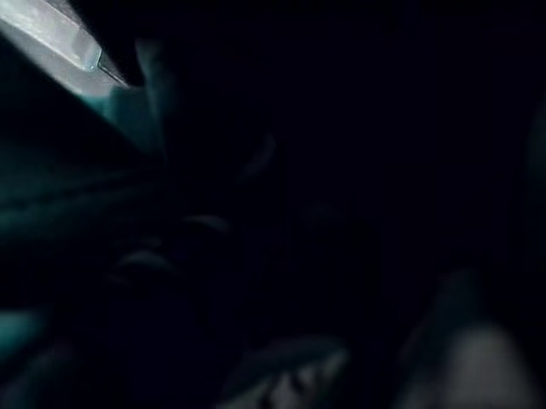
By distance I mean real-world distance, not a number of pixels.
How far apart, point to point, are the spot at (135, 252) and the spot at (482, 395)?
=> 73 millimeters
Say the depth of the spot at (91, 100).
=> 89 millimeters
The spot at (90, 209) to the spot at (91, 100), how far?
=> 53 millimeters
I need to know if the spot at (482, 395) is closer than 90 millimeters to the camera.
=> Yes
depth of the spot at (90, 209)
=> 59 millimeters
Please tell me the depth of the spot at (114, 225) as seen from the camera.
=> 62 millimeters
